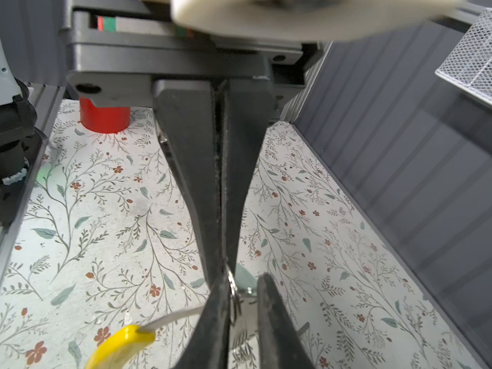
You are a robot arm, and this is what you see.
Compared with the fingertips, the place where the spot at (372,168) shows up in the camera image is higher.
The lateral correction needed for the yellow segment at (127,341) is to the left.
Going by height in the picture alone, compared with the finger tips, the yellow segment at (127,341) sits lower.
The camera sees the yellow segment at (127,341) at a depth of 9.9 centimeters.
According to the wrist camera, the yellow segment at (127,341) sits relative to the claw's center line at 2.3 centimeters down.
